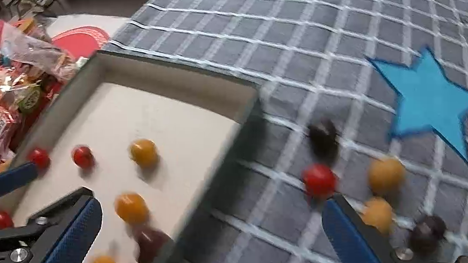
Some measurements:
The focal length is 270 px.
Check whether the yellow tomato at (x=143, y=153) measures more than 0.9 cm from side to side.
yes
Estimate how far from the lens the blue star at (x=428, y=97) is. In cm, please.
17.3 cm
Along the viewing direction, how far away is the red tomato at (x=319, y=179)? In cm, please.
15.6 cm
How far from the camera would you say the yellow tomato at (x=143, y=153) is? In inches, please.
8.0 in
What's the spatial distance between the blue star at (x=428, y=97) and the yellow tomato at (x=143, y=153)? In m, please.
0.250 m
